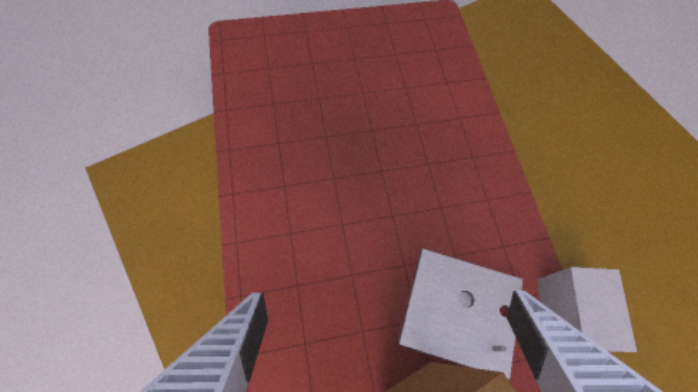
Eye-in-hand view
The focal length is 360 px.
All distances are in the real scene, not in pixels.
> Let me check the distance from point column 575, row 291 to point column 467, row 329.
roughly 9 cm
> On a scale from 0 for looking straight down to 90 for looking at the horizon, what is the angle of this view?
roughly 23 deg
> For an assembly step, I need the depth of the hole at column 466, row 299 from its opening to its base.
roughly 1 cm
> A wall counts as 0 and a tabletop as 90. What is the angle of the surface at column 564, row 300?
roughly 0 deg
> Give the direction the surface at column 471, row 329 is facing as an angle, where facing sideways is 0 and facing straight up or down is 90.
roughly 90 deg
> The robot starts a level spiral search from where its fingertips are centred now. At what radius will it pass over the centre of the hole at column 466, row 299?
roughly 9 cm
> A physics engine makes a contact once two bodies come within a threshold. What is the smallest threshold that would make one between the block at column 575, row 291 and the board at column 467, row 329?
roughly 2 cm
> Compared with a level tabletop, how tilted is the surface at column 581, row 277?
roughly 1 deg
